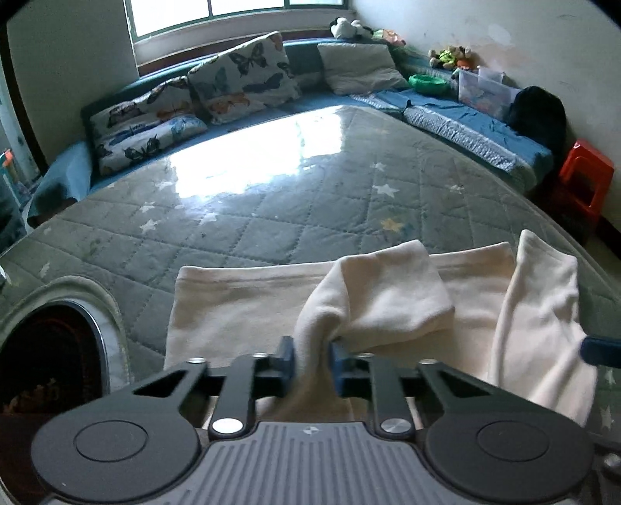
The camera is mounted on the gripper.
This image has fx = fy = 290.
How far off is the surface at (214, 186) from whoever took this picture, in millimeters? Somewhere near 324 millimeters.
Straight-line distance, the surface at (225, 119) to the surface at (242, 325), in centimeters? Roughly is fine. Around 154 centimeters.
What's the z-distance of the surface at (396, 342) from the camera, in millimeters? It's 167 millimeters away.
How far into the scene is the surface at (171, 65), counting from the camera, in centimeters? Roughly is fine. The camera is 144 centimeters from the surface at (171, 65).
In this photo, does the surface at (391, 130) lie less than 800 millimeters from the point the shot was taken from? Yes
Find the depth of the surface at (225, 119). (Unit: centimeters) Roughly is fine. 138 centimeters, roughly.
